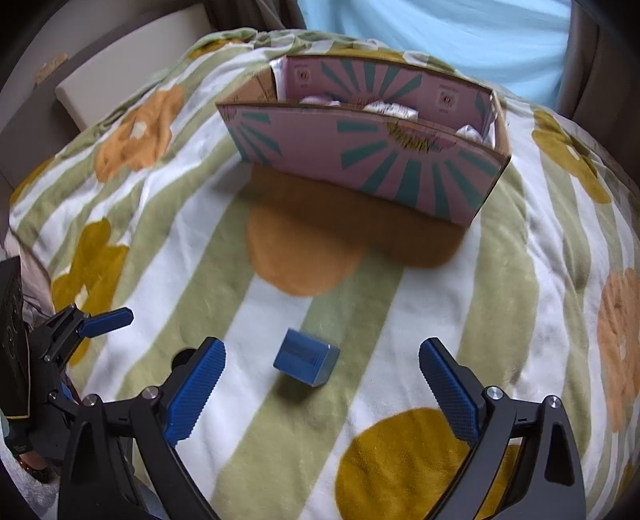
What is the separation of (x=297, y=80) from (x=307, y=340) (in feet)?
1.268

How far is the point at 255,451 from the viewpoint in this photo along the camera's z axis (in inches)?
6.44

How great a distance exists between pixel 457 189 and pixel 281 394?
242 millimetres

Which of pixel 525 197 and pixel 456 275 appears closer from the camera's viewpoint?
pixel 456 275

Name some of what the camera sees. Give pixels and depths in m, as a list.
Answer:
- blue box [307,357]: 0.179 m

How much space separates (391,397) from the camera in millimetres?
175

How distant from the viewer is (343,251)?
235 millimetres

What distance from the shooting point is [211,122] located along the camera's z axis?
0.364 m

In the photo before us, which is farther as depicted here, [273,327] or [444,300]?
[273,327]

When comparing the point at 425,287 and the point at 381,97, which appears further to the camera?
the point at 381,97

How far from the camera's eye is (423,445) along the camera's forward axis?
5.82 inches

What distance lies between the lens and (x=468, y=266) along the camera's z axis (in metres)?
0.203

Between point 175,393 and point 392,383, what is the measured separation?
16.4 cm

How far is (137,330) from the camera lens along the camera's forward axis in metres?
0.219

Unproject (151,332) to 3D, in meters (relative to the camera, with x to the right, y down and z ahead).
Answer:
(-0.189, 0.066, 0.221)

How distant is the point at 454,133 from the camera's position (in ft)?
0.498

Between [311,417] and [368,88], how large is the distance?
1.353 feet

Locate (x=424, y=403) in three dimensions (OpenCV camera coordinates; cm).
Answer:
(8.3, 10.4, 16.3)
